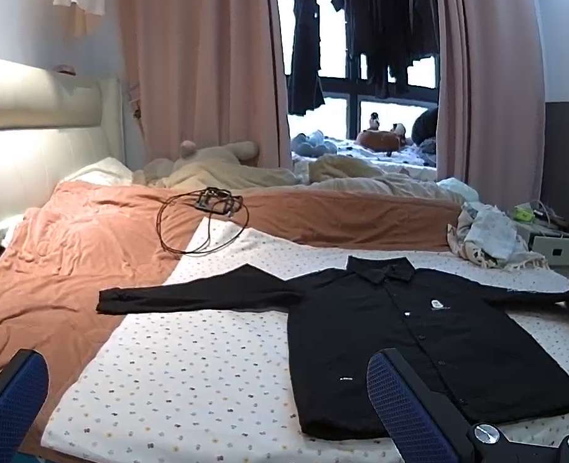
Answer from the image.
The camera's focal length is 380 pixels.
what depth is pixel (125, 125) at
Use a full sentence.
Along the camera's viewing axis, pixel (125, 125) is 194.9 centimeters out.
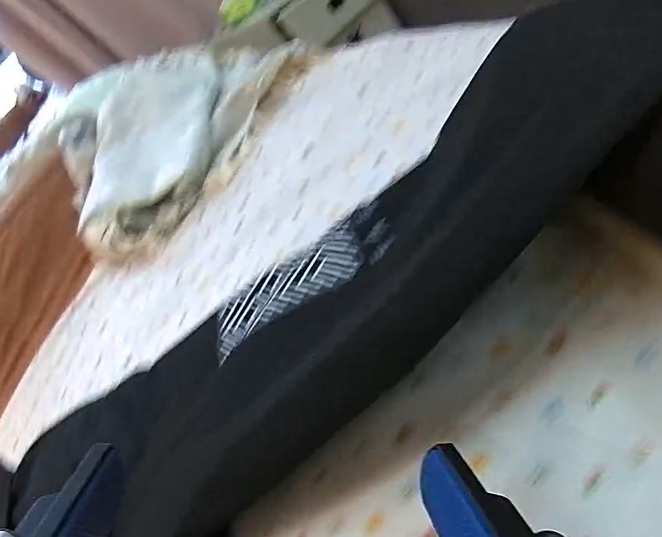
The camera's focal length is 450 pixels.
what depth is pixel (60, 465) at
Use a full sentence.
Along the camera's viewing axis, pixel (60, 465) is 29.8 centimeters out.
